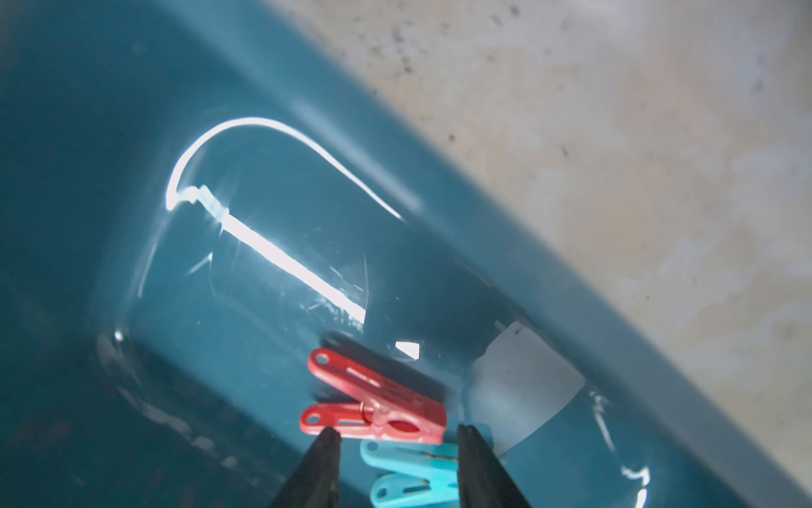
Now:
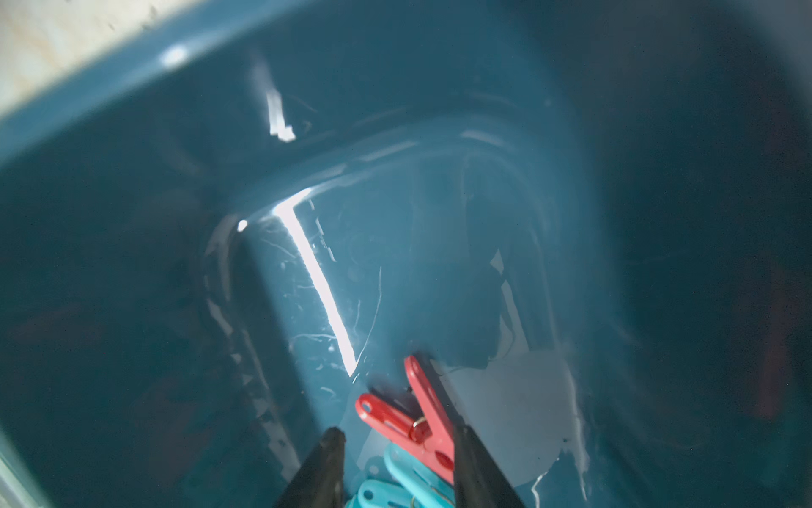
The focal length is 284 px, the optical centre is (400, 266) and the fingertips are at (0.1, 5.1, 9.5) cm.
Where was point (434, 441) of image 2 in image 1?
[388, 411]
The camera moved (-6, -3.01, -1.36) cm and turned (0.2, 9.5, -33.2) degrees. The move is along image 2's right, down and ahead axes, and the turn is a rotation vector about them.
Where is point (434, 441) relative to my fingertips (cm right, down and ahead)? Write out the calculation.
In image 1: (388, 411)
Lens distortion: small
With the camera's turn undone = (388, 411) rotated by (-0.2, -9.5, 33.2) degrees = (260, 373)
Disparity in x = 260 − 434 = -174 px
Pixels from centre = 260 − 400 = -140 px
Depth = (focal length × move right − pixels from centre × move ahead) / disparity = (284 × (-6) − (-140) × (-1.36)) / (-174) = (-1704 − 190.4) / (-174) = -1894.4 / (-174) = 10.9 cm
Right of the camera ≈ 1.3 cm
Down from the camera ≈ 6.2 cm
Offset = (right, down, depth) − fingertips = (1.3, 6.2, 10.9) − (0.1, 5.1, 9.5) = (1.2, 1.1, 1.4) cm
Between the fingers? maybe
